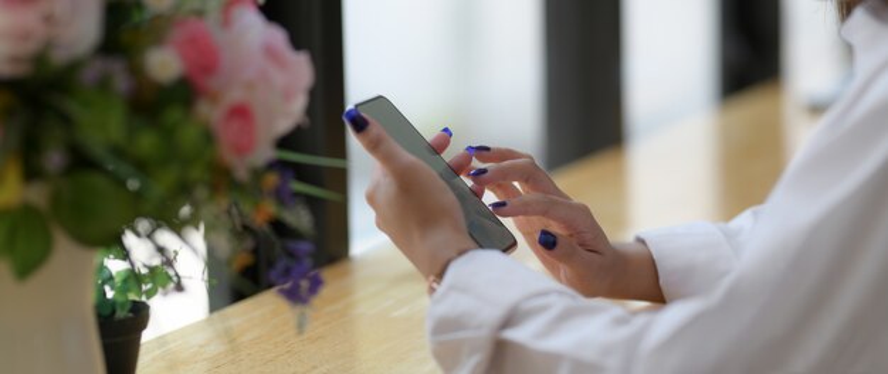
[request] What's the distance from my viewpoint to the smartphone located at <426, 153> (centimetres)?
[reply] 167.2 centimetres
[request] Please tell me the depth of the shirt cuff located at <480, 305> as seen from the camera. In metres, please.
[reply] 1.462 metres
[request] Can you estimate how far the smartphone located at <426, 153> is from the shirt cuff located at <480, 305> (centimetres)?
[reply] 23.7 centimetres
